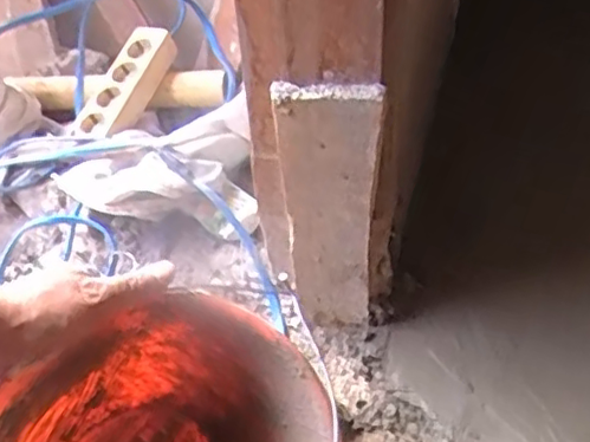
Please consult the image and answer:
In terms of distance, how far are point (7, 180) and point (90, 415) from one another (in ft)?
1.46

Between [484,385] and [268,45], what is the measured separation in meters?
0.37

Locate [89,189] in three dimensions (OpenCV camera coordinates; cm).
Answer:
(-24.4, -3.7, 85.7)

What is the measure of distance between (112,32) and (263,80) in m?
0.50

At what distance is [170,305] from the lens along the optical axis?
52.9 centimetres

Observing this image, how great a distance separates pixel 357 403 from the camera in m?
0.71

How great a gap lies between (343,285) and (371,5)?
287 mm

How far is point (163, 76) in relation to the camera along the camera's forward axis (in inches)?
37.15

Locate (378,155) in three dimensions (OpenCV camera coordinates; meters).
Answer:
(0.071, -0.056, 0.603)

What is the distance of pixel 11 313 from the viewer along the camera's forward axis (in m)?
0.46

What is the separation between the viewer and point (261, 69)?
0.60 metres

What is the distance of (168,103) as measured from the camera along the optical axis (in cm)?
98.5

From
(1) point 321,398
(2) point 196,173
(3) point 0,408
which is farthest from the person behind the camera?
(2) point 196,173

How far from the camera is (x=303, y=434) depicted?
1.728 feet

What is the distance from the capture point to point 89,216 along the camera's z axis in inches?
34.93

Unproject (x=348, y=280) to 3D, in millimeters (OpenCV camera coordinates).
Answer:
(53, 60, 708)

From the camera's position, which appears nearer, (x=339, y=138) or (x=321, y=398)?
(x=321, y=398)

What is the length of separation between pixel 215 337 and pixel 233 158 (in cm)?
34.5

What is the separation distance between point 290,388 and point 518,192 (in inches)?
30.18

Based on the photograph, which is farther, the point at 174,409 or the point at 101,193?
the point at 101,193

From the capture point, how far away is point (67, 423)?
1.876 ft

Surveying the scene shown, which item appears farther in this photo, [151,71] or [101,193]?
[151,71]

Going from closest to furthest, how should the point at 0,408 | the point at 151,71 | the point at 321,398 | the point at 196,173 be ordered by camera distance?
the point at 0,408, the point at 321,398, the point at 196,173, the point at 151,71
